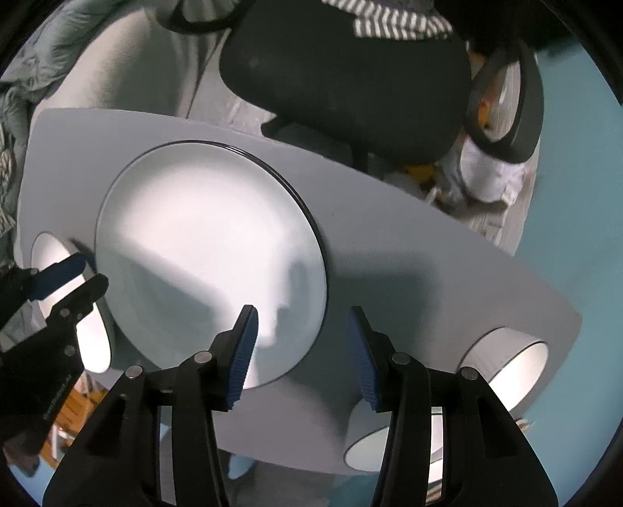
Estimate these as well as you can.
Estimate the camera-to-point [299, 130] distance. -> Approximately 745 millimetres
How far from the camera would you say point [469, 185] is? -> Approximately 506 millimetres
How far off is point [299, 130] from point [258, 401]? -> Approximately 782 millimetres
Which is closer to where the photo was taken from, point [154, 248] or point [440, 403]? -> Point [440, 403]
